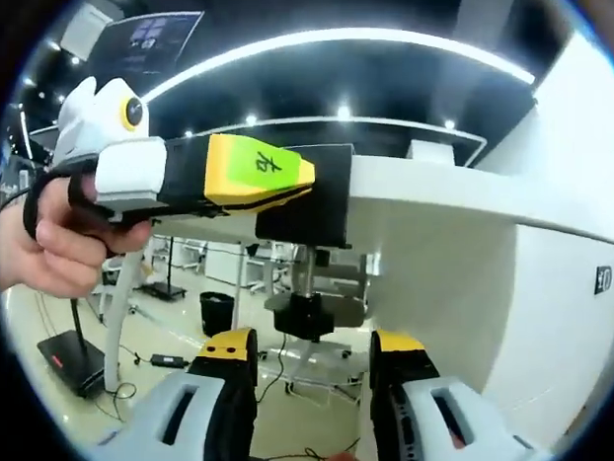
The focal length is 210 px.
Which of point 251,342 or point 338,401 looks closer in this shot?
point 251,342

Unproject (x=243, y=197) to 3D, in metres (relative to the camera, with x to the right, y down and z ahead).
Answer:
(-0.024, -0.012, 0.075)

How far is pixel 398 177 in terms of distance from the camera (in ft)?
0.318

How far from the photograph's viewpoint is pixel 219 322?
115.5 cm

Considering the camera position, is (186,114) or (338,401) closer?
(338,401)

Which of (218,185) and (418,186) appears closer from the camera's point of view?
(218,185)

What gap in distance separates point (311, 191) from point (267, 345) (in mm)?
1351

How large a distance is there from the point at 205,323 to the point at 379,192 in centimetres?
138.7

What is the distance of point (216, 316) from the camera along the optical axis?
1.148 meters

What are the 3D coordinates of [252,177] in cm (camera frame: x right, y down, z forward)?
(-2.1, -2.0, 7.4)

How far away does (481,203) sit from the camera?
0.272 ft

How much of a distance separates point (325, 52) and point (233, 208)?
278.0 centimetres

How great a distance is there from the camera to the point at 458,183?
0.087 m

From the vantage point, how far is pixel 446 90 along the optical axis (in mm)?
1947

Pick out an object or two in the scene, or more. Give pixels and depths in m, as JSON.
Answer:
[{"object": "black metal clamp fixture", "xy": [312, 195], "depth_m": 0.103}, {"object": "white bench", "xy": [435, 195], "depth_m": 0.091}]

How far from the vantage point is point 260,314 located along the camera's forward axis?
1750mm

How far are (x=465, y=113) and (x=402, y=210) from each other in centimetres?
374.4

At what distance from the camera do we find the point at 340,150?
0.334ft
